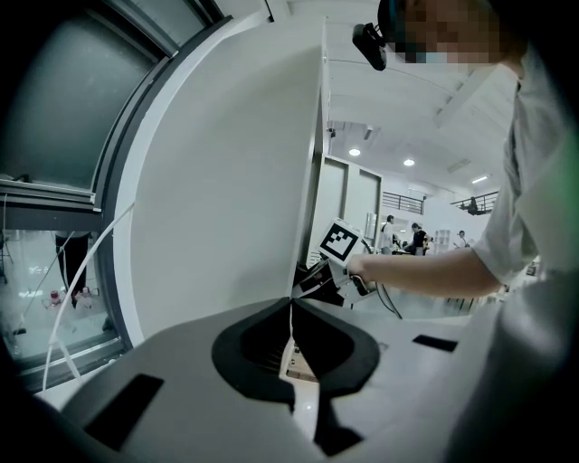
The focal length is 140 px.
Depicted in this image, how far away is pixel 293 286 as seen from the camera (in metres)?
0.27

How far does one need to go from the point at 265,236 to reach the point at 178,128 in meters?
0.18

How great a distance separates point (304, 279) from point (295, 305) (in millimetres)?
167

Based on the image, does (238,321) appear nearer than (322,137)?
Yes

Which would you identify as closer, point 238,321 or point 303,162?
point 238,321

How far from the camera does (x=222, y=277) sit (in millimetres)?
135

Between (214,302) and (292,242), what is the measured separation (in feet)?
0.37

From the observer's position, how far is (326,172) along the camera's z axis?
0.42m

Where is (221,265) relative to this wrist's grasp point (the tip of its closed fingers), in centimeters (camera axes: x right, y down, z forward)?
(-8.2, -1.6, 2.5)

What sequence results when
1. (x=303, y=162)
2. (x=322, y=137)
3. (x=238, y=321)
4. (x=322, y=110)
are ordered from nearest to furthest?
(x=238, y=321) → (x=303, y=162) → (x=322, y=110) → (x=322, y=137)

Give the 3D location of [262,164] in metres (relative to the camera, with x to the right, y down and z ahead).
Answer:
(-0.029, -0.072, 0.136)

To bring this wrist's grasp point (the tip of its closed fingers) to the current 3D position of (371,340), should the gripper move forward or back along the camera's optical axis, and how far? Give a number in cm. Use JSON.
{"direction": "back", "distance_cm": 6.6}

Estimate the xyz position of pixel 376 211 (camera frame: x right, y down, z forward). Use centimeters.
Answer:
(32.0, -7.3, 45.3)

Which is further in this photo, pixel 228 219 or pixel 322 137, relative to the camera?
pixel 322 137

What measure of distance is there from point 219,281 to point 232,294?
20 millimetres

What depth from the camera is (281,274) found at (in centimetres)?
13.5

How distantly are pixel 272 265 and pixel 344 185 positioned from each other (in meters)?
0.40

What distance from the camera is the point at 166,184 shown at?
0.12 metres

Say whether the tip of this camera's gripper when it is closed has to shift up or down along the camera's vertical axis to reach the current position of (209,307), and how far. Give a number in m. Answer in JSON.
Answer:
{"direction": "down", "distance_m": 0.038}

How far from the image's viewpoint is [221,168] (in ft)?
0.43

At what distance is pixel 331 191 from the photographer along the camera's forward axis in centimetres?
42.2

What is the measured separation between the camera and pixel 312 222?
16.06 inches

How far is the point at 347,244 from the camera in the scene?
22.7 centimetres

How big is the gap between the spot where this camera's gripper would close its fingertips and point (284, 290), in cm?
3.0

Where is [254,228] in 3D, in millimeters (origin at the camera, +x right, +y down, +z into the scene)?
(-36, -3, 136)

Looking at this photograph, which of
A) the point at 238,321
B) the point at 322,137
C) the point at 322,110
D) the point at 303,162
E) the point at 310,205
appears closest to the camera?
the point at 238,321

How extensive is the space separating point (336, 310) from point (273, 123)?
19.5 cm
